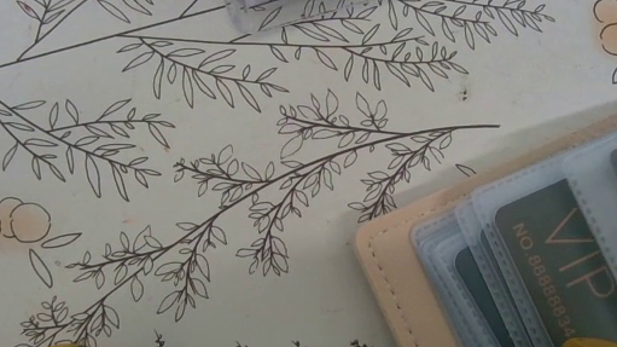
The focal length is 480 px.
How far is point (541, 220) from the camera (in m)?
0.100
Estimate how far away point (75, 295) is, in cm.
10.6
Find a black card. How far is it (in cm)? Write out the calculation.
Position in the image: (545, 231)
Opposite edges: (531, 298), (605, 262)
Apparent size = √((605 - 531)² + (298 - 262)²) = 82 px
True size ≈ 1.7 cm
Distance = focal length · true size / apparent size = 480 · 1.7 / 82 = 10.0 cm
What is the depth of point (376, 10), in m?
0.120
